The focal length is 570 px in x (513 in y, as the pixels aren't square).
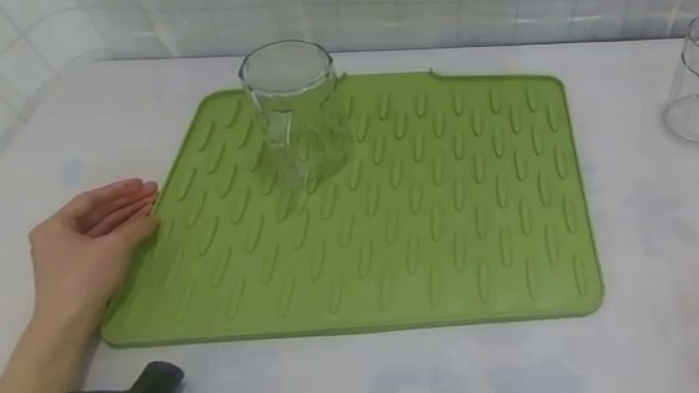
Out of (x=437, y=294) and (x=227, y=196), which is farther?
(x=227, y=196)

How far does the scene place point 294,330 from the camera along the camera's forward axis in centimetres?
50.7

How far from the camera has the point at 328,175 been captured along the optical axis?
0.593m

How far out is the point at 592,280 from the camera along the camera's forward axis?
0.462 metres

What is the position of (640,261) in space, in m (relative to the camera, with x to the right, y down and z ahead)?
(0.241, 0.067, 0.459)

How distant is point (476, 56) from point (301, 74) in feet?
0.726

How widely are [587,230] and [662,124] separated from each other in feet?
0.538

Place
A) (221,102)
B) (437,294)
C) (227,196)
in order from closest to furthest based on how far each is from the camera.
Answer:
(437,294), (227,196), (221,102)

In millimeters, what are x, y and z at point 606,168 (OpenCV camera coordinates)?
(243, -25, 522)

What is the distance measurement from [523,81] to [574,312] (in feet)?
0.974

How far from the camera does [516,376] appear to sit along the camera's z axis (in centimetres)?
44.1

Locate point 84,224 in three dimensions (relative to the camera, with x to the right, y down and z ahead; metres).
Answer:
(-0.210, 0.020, 0.569)

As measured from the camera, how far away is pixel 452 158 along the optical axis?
572 mm

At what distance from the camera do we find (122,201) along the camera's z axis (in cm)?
59.3

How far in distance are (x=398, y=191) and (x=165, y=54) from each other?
382mm

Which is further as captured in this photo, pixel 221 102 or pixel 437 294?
pixel 221 102

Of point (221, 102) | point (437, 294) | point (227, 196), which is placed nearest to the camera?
point (437, 294)

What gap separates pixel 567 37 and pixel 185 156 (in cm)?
44.8

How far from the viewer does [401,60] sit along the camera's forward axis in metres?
0.685

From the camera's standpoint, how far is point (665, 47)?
611 mm

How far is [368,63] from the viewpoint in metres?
0.692

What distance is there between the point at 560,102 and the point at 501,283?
236 mm
